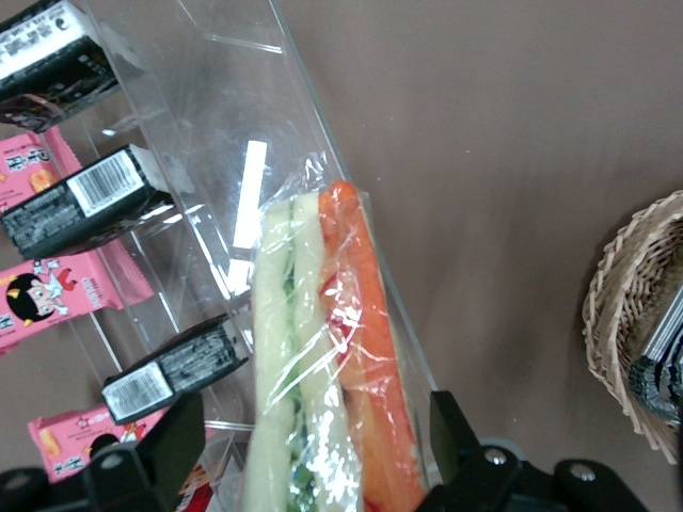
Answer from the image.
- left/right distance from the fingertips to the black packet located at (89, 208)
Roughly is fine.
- left: 4 in
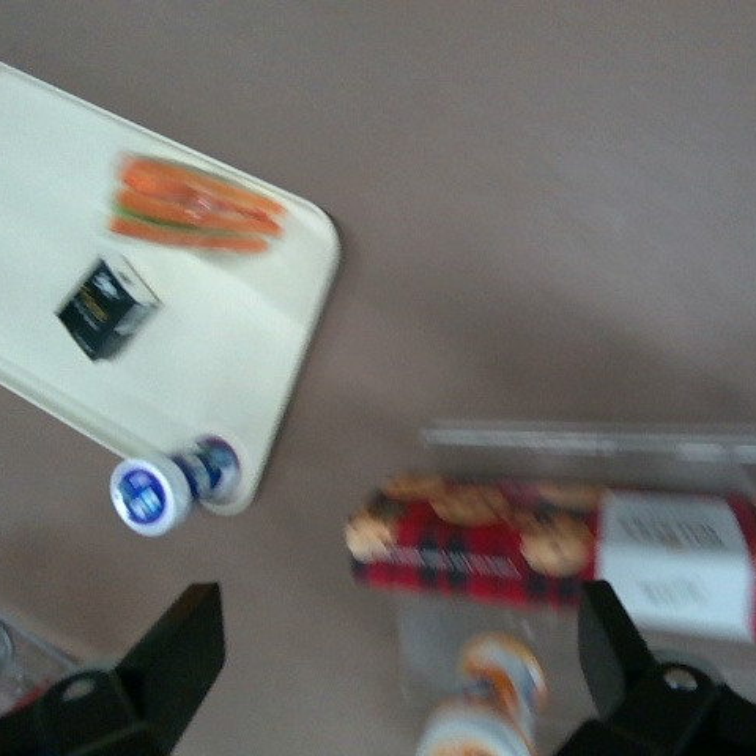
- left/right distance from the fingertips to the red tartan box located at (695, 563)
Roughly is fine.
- right: 5 in
